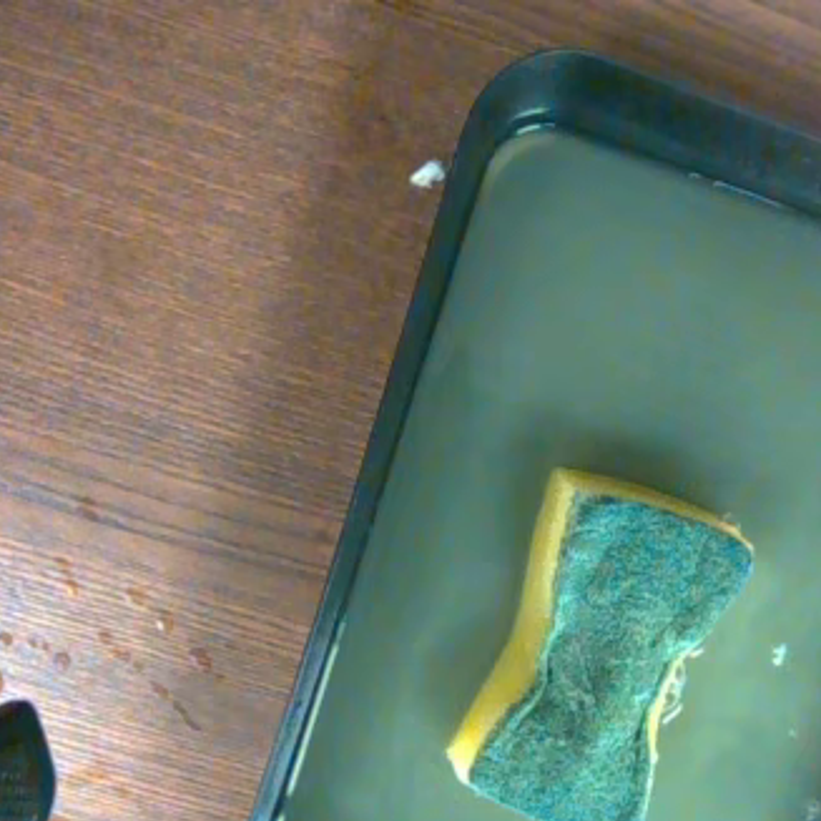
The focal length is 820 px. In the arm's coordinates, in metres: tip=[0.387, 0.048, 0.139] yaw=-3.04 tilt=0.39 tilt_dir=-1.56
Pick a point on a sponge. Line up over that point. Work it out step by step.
Sponge: at (641, 561)
Going straight down, the gripper lands at: (435, 533)
Gap right in the image ≈ 0.054 m
Gap up in the image ≈ -0.003 m
Image right, in the arm's axes = (cos(yaw), sin(yaw)) = (cos(-3.04), sin(-3.04)) = (-0.995, -0.101)
Image up, in the arm's axes = (-sin(yaw), cos(yaw)) = (0.101, -0.995)
Move = gap right × image right + gap up × image up = 0.054 × (-0.995, -0.101) + (-0.003) × (0.101, -0.995) = (-0.054, -0.002) m
New position = tip + move = (0.387, 0.048) + (-0.054, -0.002) = (0.333, 0.046) m
Distance to move = √((-0.054)² + (-0.002)²) = 0.054 m
Lined up before moving (within 0.02 m)? 0.054 ≥ 0.02, so no
